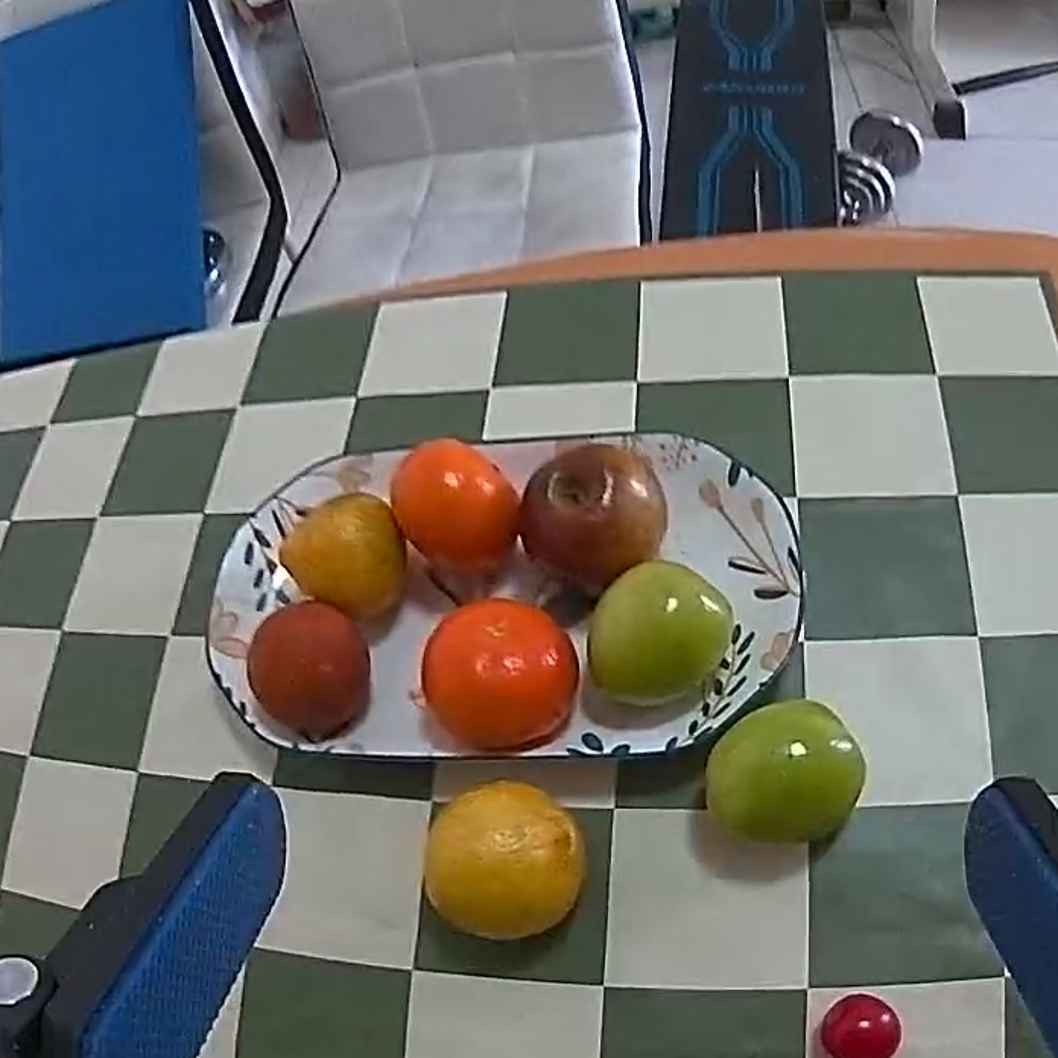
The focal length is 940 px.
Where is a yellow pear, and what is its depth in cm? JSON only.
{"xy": [344, 551], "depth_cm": 39.1}
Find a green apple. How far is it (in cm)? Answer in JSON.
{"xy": [660, 633], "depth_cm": 35.7}
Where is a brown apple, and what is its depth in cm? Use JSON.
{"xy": [595, 509], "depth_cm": 38.2}
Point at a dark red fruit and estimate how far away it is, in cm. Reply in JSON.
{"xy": [310, 666], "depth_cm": 36.6}
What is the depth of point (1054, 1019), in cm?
8.2
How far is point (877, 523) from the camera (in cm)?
43.1
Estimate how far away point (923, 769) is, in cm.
36.8
